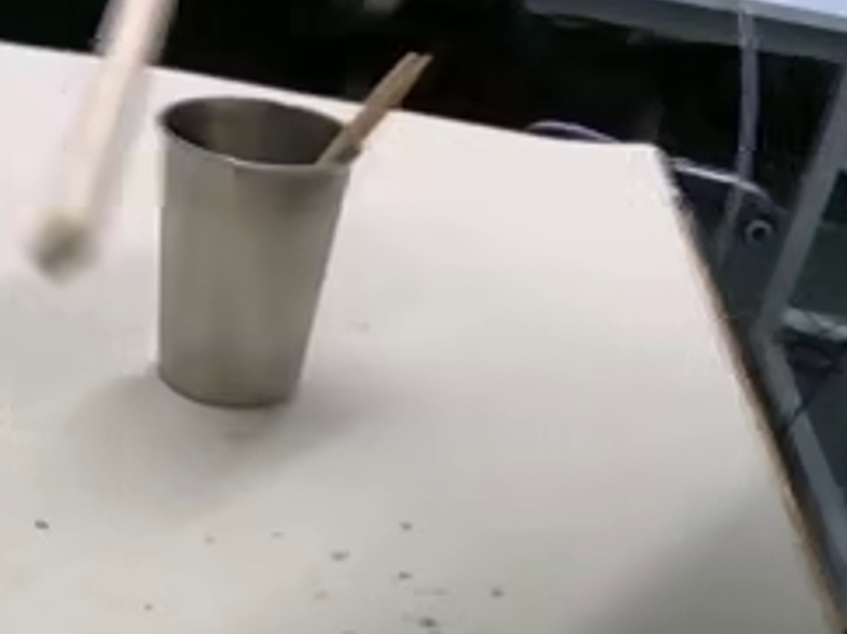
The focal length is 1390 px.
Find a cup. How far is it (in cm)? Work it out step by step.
Pixel: (250, 201)
Edges: (164, 252), (328, 255)
Size in the image = √((328 − 164)² + (255 − 252)²) = 164 px
Real size ≈ 5.1 cm
Distance from the camera = focal length × real size / size in the image = 1390 × 5.1 / 164 = 43.2 cm
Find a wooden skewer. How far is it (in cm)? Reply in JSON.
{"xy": [351, 138], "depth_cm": 42.7}
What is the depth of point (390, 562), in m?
0.375
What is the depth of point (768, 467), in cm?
45.8
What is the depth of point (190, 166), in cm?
41.8
